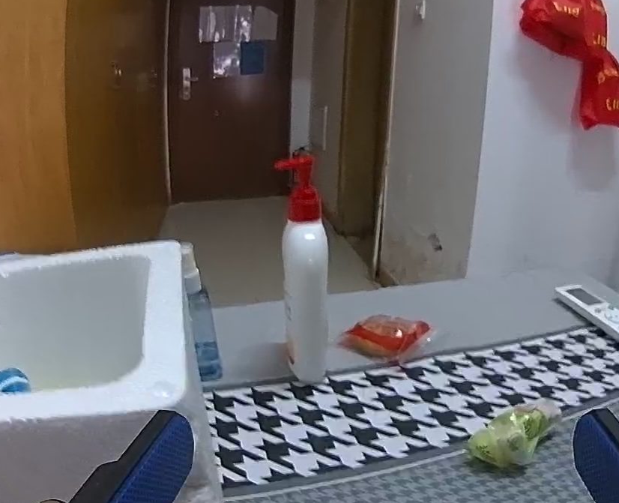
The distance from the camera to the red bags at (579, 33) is 1.1 metres.
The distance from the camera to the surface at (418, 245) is 1.9 metres.
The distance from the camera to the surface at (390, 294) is 0.6 metres.
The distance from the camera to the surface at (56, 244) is 1.3 metres.
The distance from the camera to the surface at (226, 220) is 3.4 metres.
